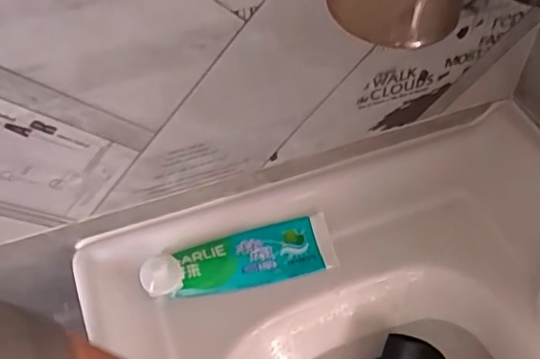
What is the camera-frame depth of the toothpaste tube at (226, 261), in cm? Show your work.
Edges: (141, 286), (330, 239)
True span across the line of sight ≈ 17.9 cm
Span in the image = √((330 − 141)² + (286 − 239)²) = 195 px
Focal length ≈ 580 px
Distance = focal length × true span / span in the image = 580 × 17.9 / 195 = 53.2 cm
